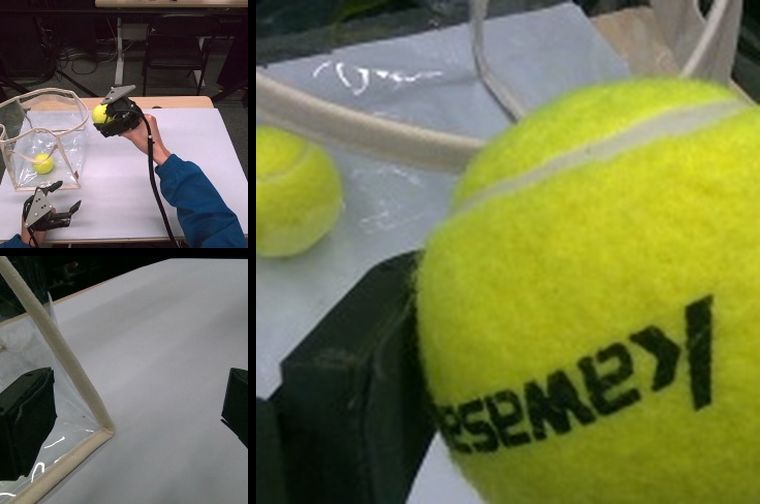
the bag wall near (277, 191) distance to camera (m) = 0.31
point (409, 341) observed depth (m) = 0.08
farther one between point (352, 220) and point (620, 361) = point (352, 220)
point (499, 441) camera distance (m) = 0.07
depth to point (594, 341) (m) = 0.06
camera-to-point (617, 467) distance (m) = 0.07
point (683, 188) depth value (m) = 0.06
